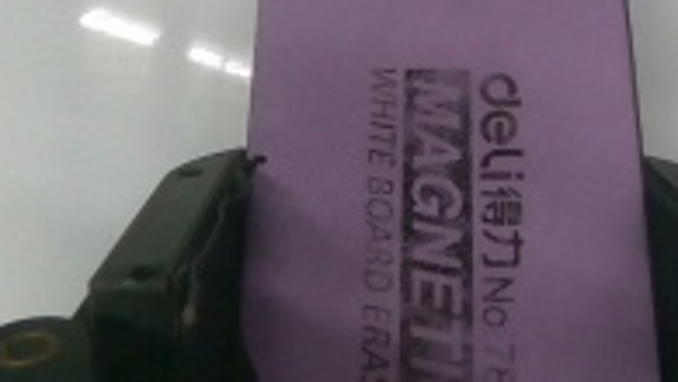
Prompt: how far away is the point at (571, 317) from the camera in this shot
Reply in plain English.
Response: Looks like 0.081 m.

Prompt: How far is the eraser at (443, 262) from where the picture was taken? Reply in plain English.
Response: 0.083 m or so.

Prompt: What's the camera depth reading for the point at (526, 147)? Reply in plain English.
Response: Roughly 0.085 m from the viewpoint.

Prompt: Judging from the image, how far is the eraser at (443, 262) from the point at (485, 283)? Reply in plain English.
Response: Approximately 0.005 m.

Prompt: Which of the point at (485, 283) and the point at (60, 192) is at the greater distance from the camera? Reply in plain English.
Response: That would be the point at (60, 192).

